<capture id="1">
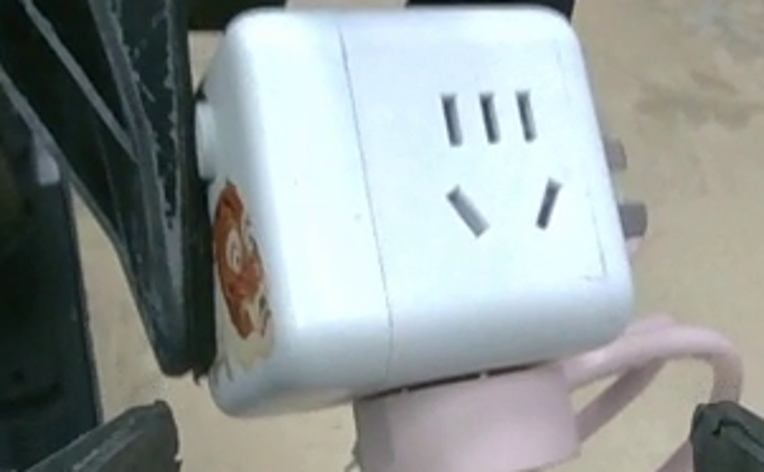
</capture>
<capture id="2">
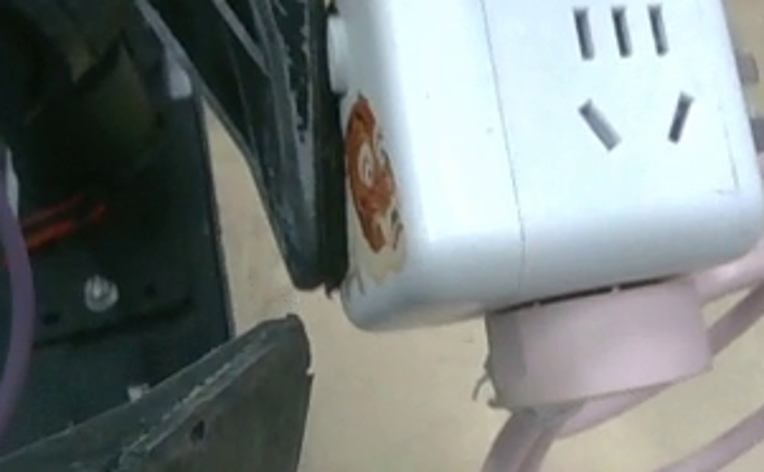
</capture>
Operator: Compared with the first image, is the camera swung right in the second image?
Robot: no
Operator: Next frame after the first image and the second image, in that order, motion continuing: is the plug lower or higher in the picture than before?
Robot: higher
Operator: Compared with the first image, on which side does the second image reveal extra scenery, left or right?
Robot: left
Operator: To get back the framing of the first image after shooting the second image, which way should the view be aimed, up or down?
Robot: up
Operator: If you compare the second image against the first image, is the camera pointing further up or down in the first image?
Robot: up
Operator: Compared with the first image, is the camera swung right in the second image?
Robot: no
